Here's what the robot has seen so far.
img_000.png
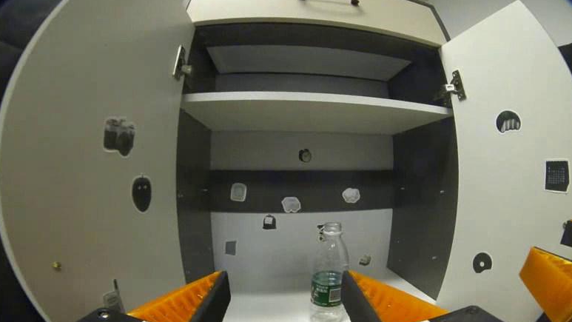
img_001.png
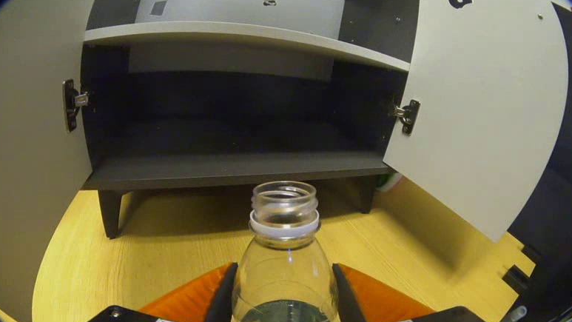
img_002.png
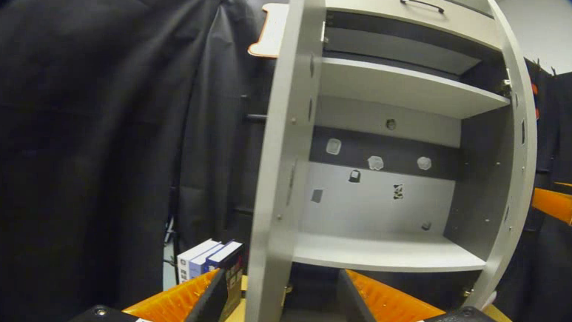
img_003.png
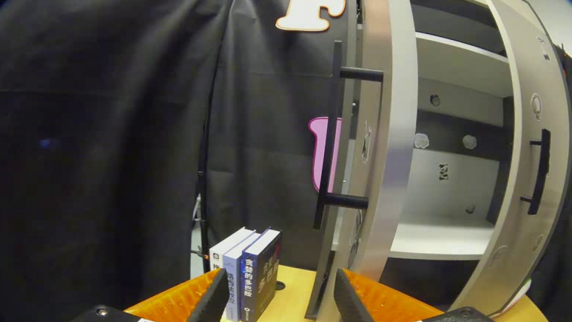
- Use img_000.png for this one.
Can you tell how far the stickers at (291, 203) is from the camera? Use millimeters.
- The distance from the camera to the stickers at (291, 203) is 565 mm.
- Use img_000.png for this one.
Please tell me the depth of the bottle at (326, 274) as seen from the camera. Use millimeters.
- The bottle at (326, 274) has a depth from the camera of 322 mm.
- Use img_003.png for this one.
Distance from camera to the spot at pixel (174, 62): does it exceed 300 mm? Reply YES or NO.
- YES
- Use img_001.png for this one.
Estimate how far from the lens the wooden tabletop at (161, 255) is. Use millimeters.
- The camera is separated from the wooden tabletop at (161, 255) by 263 mm.
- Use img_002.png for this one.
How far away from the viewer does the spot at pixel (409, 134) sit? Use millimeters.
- Seen from the camera, the spot at pixel (409, 134) lies at a depth of 636 mm.
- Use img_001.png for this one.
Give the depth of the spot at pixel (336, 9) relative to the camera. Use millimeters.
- The distance between the lens and the spot at pixel (336, 9) is 474 mm.
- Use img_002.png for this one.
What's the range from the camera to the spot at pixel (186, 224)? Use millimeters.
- The estimated depth of the spot at pixel (186, 224) from the camera is 730 mm.
